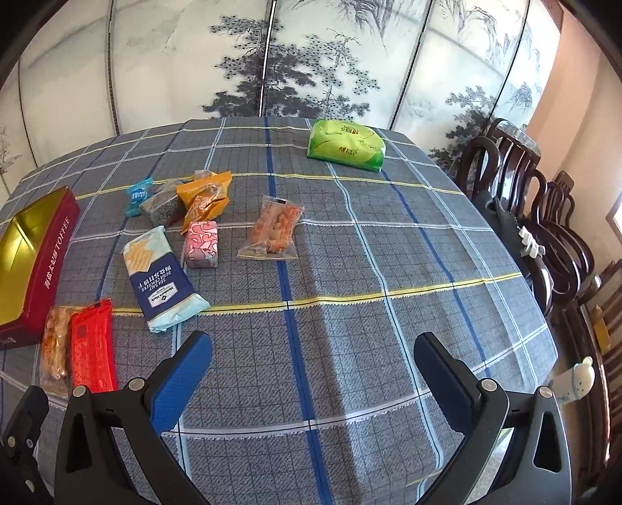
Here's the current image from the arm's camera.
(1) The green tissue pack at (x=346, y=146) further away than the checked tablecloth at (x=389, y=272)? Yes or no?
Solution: Yes
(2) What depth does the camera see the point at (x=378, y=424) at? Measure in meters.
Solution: 0.163 meters
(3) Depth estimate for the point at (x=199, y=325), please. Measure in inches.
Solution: 7.6 inches
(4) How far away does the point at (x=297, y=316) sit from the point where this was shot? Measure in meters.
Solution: 0.215 meters
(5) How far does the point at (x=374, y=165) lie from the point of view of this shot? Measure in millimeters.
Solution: 395 millimeters
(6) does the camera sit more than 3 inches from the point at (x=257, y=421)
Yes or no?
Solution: Yes
